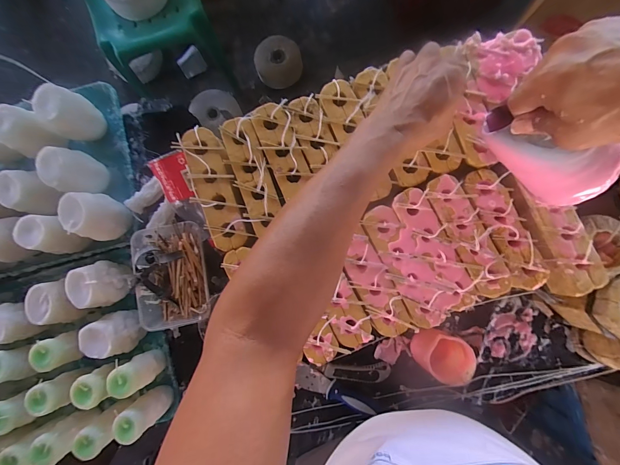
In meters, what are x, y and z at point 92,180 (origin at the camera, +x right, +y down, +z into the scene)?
(-0.424, -0.102, 0.617)

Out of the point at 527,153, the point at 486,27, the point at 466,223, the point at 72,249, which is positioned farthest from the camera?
the point at 486,27

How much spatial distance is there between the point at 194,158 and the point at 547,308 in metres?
0.649

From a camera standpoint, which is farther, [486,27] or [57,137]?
[486,27]

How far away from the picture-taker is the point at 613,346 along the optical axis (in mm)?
503

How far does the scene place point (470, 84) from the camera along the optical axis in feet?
1.354

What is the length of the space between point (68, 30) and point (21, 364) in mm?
1466

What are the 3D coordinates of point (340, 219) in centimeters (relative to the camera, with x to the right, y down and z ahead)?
(2.8, -1.2, 28.7)

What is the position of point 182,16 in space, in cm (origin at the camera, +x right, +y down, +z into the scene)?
(-42.4, -71.6, 104.9)

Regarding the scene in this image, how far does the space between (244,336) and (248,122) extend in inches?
11.08

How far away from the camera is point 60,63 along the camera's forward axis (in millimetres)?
1399

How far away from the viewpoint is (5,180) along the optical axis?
55.3 centimetres

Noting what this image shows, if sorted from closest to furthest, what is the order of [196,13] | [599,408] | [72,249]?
[72,249] → [599,408] → [196,13]

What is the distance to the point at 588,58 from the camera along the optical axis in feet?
0.750

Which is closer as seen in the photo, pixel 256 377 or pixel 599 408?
pixel 256 377

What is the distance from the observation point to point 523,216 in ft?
1.324

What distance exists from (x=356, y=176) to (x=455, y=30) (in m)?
1.501

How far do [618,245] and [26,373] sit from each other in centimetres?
104.7

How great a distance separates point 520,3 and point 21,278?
1999mm

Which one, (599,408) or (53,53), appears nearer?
(599,408)

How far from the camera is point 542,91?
0.250 m

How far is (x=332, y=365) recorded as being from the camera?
1.923 ft

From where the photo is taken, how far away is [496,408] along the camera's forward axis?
1010 mm
